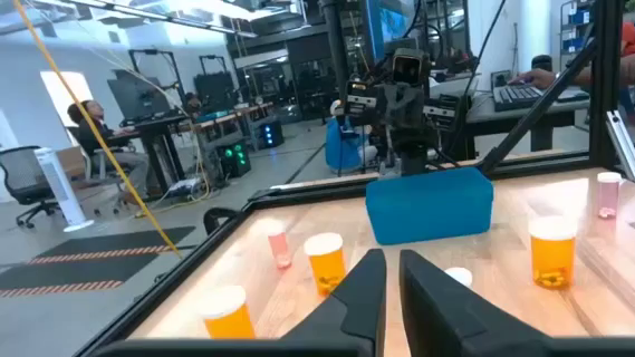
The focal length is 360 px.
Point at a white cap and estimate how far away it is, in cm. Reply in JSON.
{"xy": [324, 243], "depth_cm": 42.6}
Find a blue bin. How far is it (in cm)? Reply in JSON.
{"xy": [425, 206], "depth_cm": 50.9}
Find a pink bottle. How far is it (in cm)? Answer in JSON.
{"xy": [608, 179], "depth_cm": 48.3}
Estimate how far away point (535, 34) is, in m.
4.333
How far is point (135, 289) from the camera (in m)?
2.373
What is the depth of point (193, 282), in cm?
52.6
